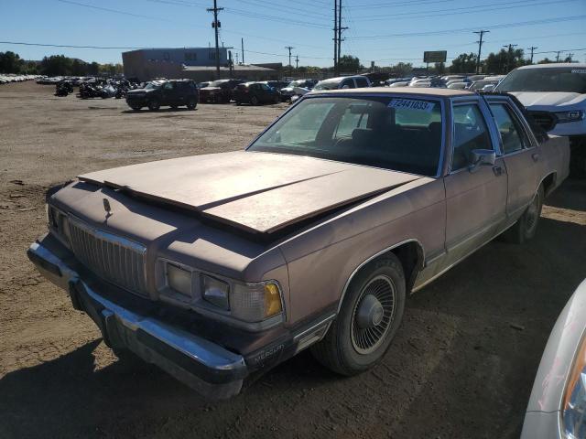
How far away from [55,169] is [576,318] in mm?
8693

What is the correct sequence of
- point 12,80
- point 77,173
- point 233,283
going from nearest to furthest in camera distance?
point 233,283, point 77,173, point 12,80

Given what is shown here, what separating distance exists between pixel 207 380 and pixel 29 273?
2931 millimetres

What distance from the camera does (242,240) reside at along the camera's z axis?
84.1 inches

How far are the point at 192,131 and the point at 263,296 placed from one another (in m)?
14.0

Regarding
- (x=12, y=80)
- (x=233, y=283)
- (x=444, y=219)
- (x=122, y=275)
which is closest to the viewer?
(x=233, y=283)

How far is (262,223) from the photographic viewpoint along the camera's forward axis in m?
2.16

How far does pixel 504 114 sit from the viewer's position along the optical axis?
427cm

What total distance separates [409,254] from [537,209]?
9.38 ft

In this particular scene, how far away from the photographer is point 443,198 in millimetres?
2984

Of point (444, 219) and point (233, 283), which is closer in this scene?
point (233, 283)

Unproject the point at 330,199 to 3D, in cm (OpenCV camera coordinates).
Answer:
(20, -11, 248)

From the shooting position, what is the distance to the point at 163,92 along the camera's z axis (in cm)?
2569

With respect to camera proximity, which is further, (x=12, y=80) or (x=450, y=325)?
(x=12, y=80)

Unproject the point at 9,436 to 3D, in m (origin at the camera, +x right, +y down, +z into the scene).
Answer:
(-1.39, 1.07, 2.26)

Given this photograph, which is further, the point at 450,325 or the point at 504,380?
the point at 450,325

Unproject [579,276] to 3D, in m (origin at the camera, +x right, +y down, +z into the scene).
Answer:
(2.57, 0.51, 4.13)

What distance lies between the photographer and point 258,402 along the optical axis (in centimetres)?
252

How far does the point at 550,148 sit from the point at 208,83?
35437 mm

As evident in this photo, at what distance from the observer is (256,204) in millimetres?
2443

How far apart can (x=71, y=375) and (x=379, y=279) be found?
6.25ft

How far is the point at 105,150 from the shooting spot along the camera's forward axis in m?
11.0

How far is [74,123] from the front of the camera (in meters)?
17.6
